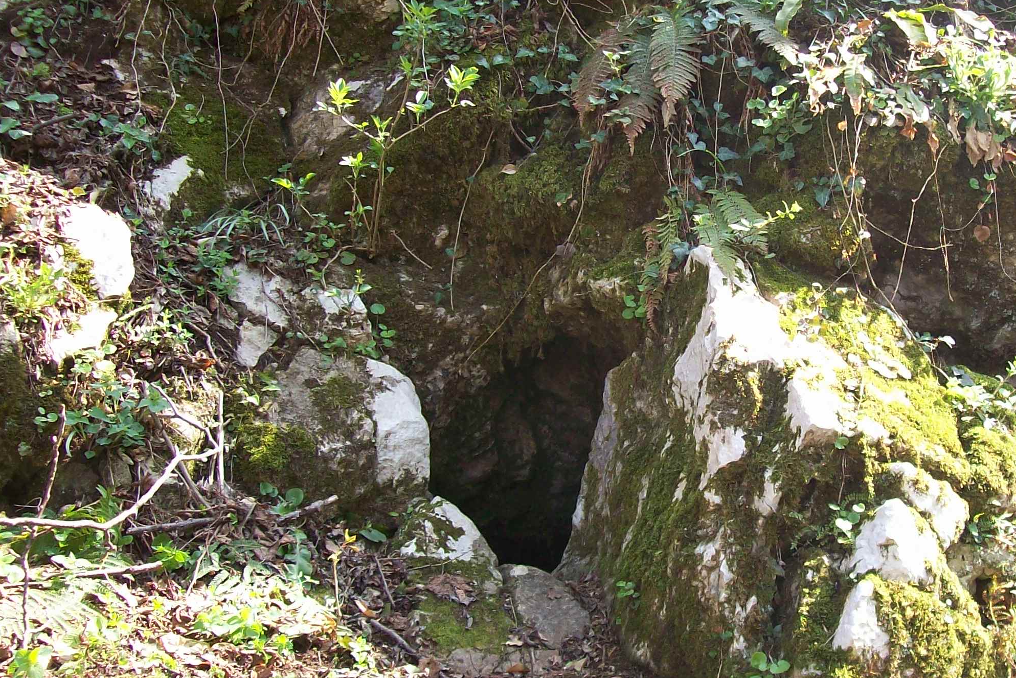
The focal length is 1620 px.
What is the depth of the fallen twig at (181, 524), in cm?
490.0
